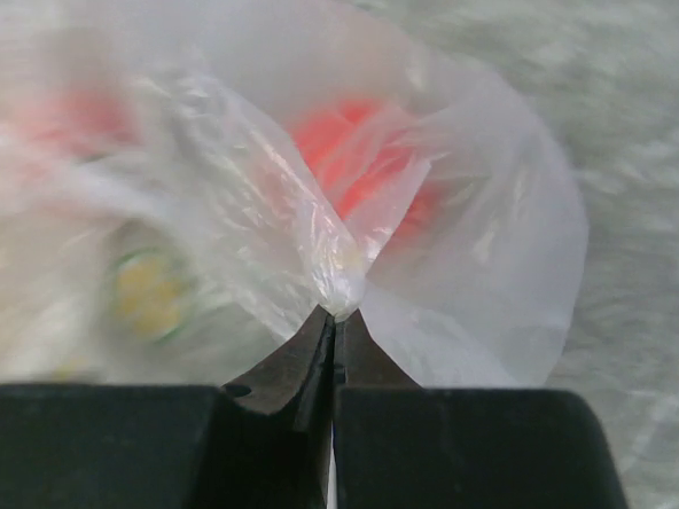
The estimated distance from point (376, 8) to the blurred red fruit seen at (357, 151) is 0.087 m.
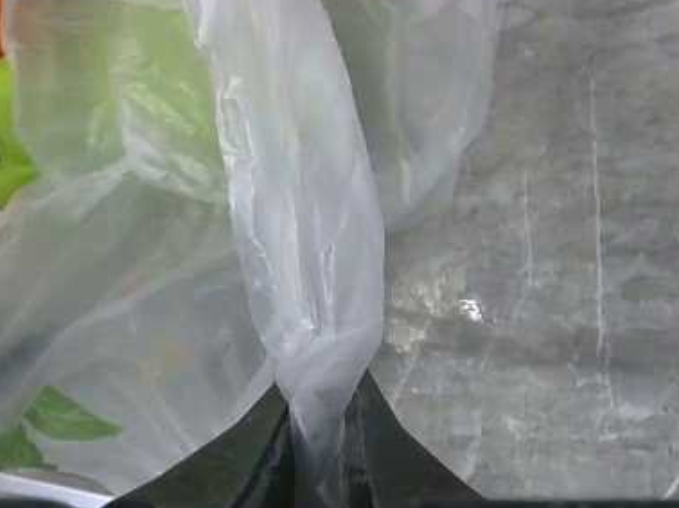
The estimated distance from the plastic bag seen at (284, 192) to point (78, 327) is 0.123 m.
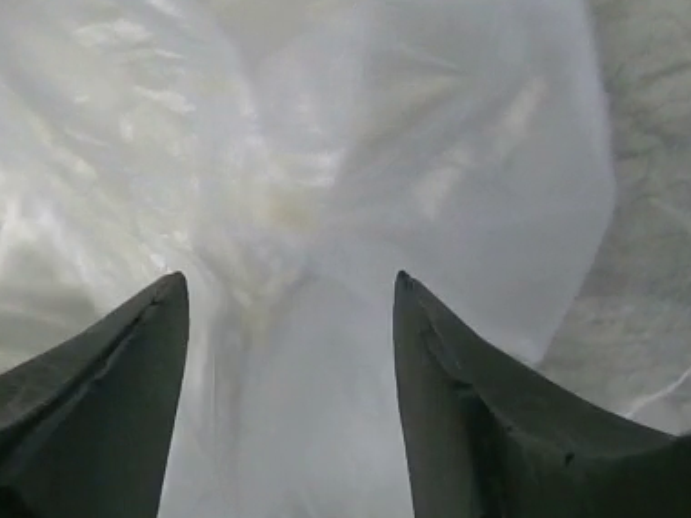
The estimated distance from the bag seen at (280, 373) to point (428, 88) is 0.109 m.
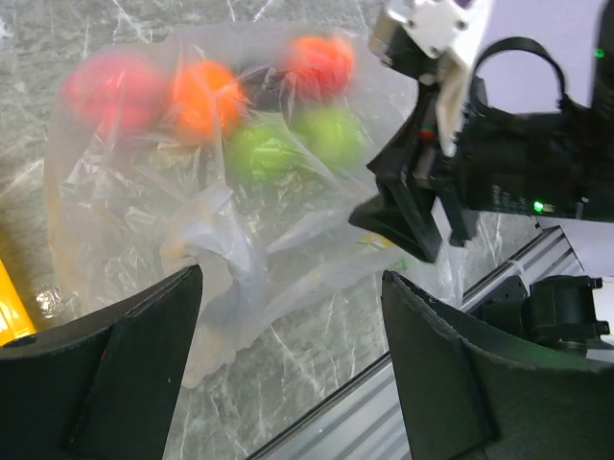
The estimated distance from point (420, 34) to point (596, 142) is 0.097 m.
